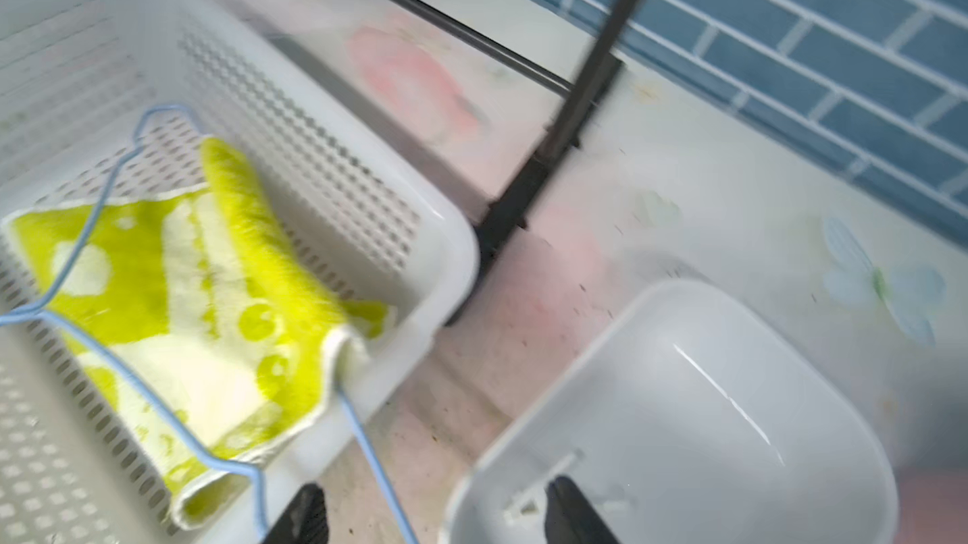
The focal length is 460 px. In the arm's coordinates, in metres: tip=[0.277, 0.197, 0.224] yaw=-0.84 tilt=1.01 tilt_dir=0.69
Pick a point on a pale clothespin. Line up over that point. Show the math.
Pale clothespin: at (527, 499)
Going straight down, the gripper lands at: (405, 520)
Error right in the picture ≈ 0.074 m
Error up in the picture ≈ 0.011 m
Picture right, in the arm's axes = (cos(yaw), sin(yaw)) = (cos(-0.84), sin(-0.84)) = (0.667, -0.745)
Picture up, in the arm's axes = (-sin(yaw), cos(yaw)) = (0.745, 0.667)
Move = error right · picture right + error up · picture up = 0.074 · (0.667, -0.745) + 0.011 · (0.745, 0.667) = (0.058, -0.048) m
New position = tip + move = (0.277, 0.197) + (0.058, -0.048) = (0.335, 0.149) m
Distance to move = √(0.058² + (-0.048)²) = 0.075 m
Lined up already (within 0.02 m)? 0.075 ≥ 0.02, so no
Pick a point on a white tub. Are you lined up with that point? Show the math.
White tub: at (754, 380)
Going straight down, the gripper lands at: (405, 520)
Error right in the picture ≈ 0.225 m
Error up in the picture ≈ 0.077 m
Picture right, in the arm's axes = (cos(yaw), sin(yaw)) = (cos(-0.84), sin(-0.84)) = (0.667, -0.745)
Picture up, in the arm's axes = (-sin(yaw), cos(yaw)) = (0.745, 0.667)
Move = error right · picture right + error up · picture up = 0.225 · (0.667, -0.745) + 0.077 · (0.745, 0.667) = (0.207, -0.116) m
New position = tip + move = (0.277, 0.197) + (0.207, -0.116) = (0.484, 0.081) m
Distance to move = √(0.207² + (-0.116)²) = 0.237 m
Lined up (within 0.02 m)? 0.237 ≥ 0.02, so no
